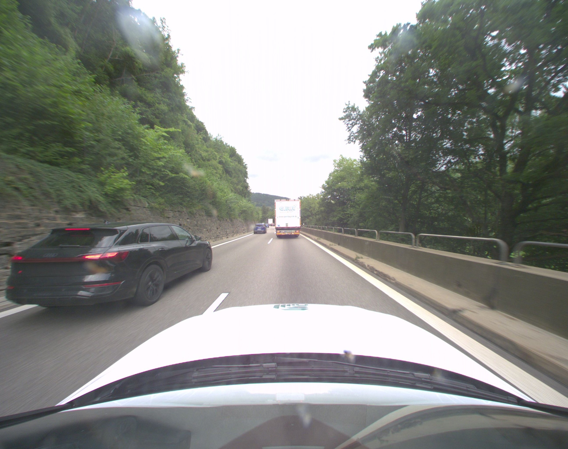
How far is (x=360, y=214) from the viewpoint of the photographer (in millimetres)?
27297

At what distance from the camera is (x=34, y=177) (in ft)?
18.5

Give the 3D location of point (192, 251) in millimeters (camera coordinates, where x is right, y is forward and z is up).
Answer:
(-2605, 5768, -756)

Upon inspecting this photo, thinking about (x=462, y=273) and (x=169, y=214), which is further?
(x=169, y=214)

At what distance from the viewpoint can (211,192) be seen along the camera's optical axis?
1866cm

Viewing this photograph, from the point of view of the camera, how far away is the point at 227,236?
72.8 feet

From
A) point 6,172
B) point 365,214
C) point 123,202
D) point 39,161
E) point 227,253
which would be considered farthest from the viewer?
point 365,214

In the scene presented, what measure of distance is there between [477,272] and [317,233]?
18585 mm

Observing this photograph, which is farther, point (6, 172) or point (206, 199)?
point (206, 199)

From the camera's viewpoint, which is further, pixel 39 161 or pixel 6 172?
pixel 39 161

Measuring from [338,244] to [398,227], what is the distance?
27.9 ft

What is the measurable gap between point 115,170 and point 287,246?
9.70 m

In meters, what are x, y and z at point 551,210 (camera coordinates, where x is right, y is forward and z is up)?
(18.32, 14.79, 0.90)

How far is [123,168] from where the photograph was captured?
28.0 ft

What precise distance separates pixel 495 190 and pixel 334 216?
2304 centimetres

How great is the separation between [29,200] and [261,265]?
6.36m

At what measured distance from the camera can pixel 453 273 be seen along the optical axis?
4.21 m

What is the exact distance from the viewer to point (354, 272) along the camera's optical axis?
6.50 m

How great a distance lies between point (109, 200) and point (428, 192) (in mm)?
24260

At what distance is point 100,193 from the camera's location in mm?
7391

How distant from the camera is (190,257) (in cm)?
582

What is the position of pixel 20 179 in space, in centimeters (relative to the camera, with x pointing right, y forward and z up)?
(-670, 531, 107)

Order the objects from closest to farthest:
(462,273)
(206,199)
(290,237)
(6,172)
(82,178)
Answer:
(462,273)
(6,172)
(82,178)
(206,199)
(290,237)
